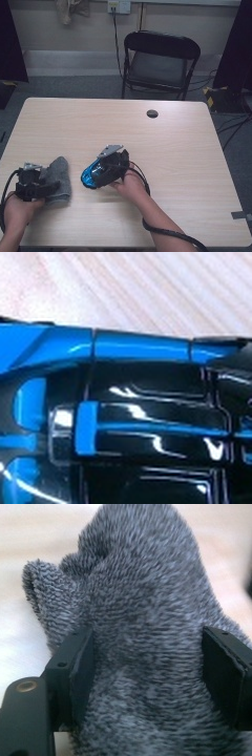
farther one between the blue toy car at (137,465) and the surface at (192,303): the surface at (192,303)
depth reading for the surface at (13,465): 9.3 centimeters
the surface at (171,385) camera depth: 9.9 centimeters
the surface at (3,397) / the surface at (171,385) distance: 3.8 centimeters
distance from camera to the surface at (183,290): 15.5 centimeters
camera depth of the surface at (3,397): 10.2 centimeters
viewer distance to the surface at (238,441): 9.1 centimeters
